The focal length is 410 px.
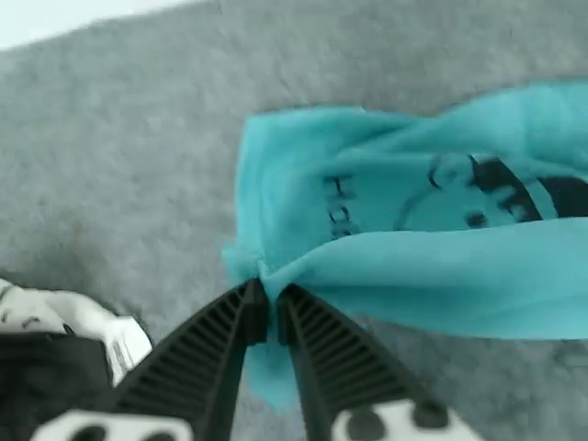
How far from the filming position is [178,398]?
0.271 ft

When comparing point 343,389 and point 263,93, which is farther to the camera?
point 263,93

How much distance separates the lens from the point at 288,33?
0.307 meters

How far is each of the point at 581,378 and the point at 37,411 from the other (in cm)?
32.1

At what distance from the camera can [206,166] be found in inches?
11.58

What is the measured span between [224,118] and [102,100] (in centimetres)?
9.4

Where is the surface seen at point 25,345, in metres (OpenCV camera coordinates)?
(-0.165, 0.076, 0.256)

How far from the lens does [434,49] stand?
0.295m

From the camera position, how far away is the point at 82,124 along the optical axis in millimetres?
308

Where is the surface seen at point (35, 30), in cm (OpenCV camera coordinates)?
(-19.6, -14.6, 31.5)

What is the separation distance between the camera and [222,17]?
0.313 metres

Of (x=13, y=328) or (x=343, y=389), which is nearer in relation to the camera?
(x=343, y=389)

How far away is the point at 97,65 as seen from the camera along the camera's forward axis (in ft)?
1.033

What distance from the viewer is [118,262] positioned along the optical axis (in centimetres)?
28.7

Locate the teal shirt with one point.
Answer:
[413, 230]

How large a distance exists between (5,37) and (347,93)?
264 millimetres

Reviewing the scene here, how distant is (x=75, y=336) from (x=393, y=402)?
24.2 cm

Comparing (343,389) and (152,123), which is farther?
(152,123)
